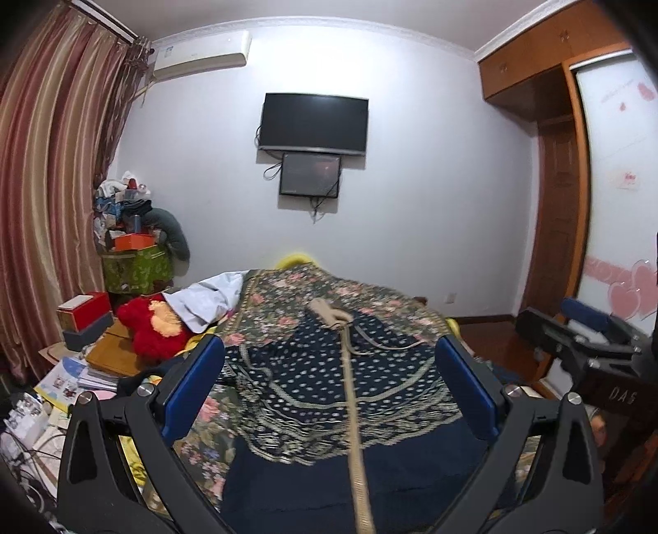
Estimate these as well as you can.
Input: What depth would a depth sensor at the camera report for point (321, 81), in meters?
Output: 1.52m
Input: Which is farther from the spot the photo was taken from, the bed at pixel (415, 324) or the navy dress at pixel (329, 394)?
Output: the bed
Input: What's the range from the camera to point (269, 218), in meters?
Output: 1.75m
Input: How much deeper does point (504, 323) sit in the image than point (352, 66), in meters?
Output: 0.53m
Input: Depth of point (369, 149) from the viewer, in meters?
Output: 1.67m
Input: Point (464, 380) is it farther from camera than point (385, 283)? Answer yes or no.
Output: no
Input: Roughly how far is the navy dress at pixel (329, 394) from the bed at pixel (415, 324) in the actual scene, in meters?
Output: 0.43m
